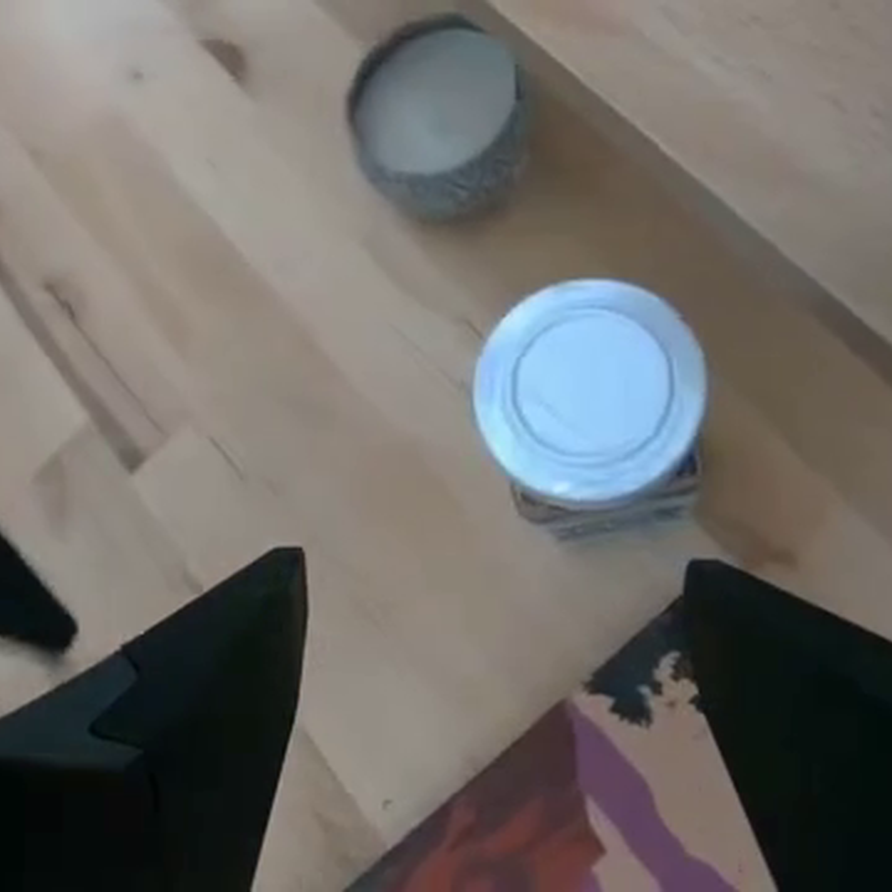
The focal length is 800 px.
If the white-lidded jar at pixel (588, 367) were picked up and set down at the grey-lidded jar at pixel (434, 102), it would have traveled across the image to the left.
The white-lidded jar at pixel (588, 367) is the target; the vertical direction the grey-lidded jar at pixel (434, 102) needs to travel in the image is down.
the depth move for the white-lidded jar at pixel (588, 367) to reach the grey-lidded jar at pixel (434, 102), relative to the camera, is farther
